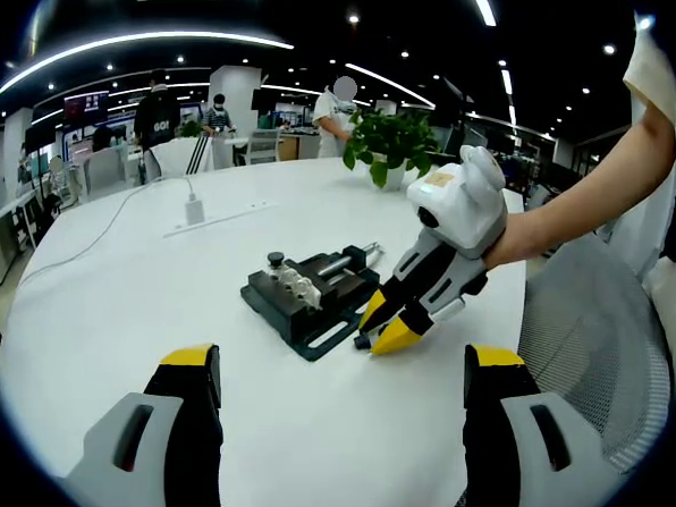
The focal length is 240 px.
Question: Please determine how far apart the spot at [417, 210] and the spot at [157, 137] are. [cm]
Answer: 242.6 cm

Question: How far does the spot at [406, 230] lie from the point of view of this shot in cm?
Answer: 52.1 cm

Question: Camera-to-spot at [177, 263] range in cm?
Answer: 32.8 cm

